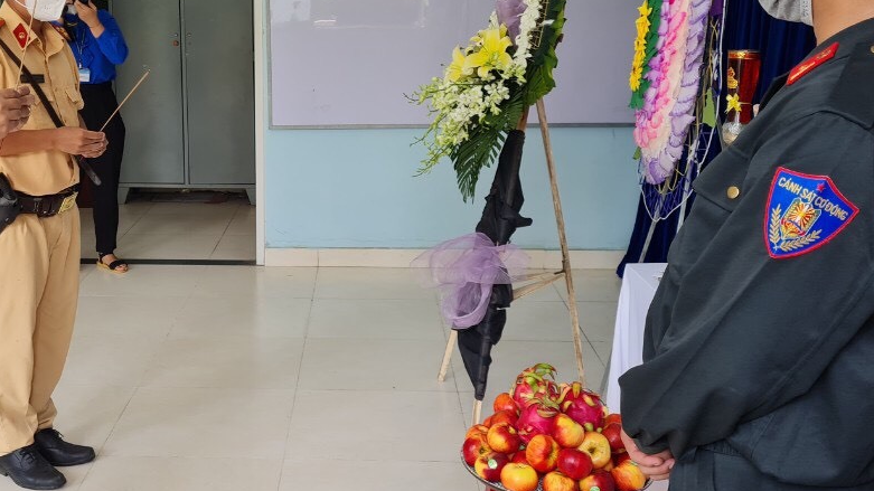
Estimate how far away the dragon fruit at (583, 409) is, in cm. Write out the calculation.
Endpoints: (563, 394), (604, 421)
Physical size ~ 10.1 cm
Size in pixels = sqrt((604 - 563)**2 + (421 - 394)**2) = 49 px
Focal length ~ 1010 px
Distance from the camera = focal length * physical size / size in pixels = 1010 * 10.1 / 49 = 208.2 cm
